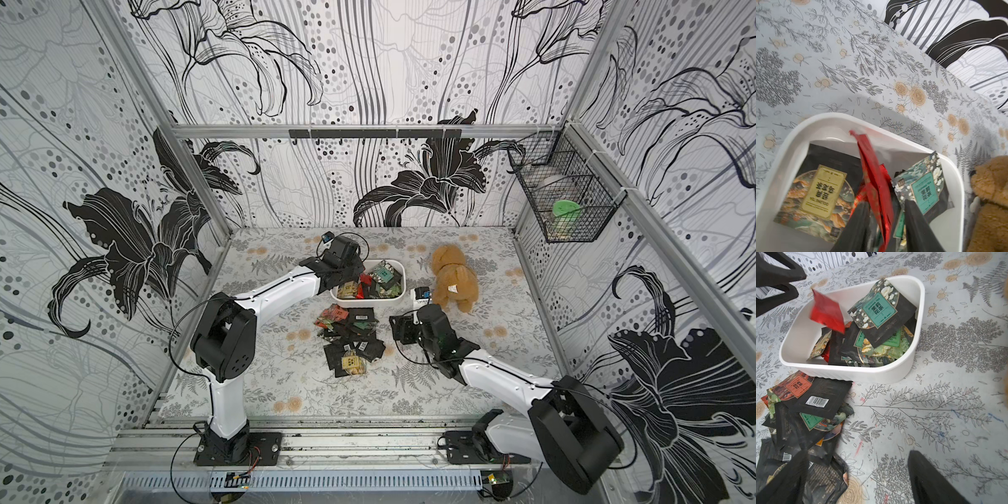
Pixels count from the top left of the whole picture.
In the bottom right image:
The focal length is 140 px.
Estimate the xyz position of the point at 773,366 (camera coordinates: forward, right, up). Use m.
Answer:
(0.324, -0.281, 0.027)

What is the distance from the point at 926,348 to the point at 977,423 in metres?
0.12

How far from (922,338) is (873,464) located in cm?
19.5

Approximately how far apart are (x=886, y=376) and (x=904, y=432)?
0.07m

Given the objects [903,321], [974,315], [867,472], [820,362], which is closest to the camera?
[867,472]

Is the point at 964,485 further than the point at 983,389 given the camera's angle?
No

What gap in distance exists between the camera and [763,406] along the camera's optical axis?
0.28 m

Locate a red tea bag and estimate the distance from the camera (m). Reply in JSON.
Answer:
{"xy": [826, 313], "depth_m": 0.220}

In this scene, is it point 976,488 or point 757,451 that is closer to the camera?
point 976,488

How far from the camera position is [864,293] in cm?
27.5

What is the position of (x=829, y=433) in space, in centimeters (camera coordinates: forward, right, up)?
(20.4, -8.1, -7.8)

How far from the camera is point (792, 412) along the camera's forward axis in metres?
0.21

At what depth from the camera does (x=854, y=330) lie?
23.2cm

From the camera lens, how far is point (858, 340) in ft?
0.74

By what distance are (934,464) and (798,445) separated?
0.18 metres

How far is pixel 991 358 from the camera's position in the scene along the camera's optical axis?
213mm

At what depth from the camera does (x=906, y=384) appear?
0.22 metres

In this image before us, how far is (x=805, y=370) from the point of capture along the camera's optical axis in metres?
0.24
